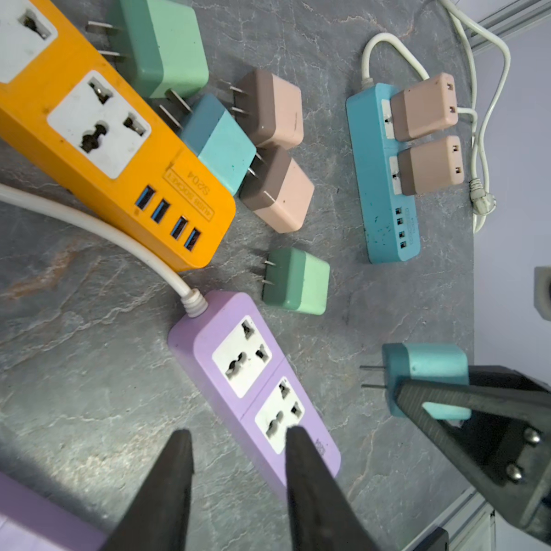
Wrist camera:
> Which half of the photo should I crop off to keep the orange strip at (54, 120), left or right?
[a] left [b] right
[b]
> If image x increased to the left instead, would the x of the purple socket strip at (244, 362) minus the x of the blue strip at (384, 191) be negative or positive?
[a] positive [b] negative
[a]
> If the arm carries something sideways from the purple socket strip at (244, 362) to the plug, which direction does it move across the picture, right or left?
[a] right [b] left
[a]
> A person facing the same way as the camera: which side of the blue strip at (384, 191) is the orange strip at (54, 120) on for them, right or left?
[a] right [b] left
[b]
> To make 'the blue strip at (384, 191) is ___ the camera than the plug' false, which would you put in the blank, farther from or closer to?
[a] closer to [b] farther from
[a]
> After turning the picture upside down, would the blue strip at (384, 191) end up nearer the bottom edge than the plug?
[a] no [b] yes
[b]
